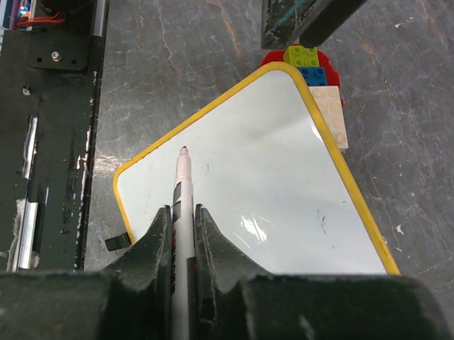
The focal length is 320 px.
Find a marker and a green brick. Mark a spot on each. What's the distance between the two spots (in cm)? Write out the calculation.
Marker: pixel (185, 293), depth: about 10.2 cm
Green brick: pixel (300, 57), depth: about 34.4 cm
Difference across the image: about 20.7 cm
Depth difference = 34.4 - 10.2 = 24.2 cm
Straight-line distance = sqrt(difference across the image^2 + depth difference^2) = sqrt(20.7^2 + 24.2^2) = 31.8 cm
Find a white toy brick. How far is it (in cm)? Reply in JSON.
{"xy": [327, 96], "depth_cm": 30.5}
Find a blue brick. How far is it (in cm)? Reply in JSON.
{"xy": [313, 73], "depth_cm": 33.0}
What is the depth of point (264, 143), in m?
0.23
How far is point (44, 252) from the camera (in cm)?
33.7
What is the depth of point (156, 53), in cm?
39.1
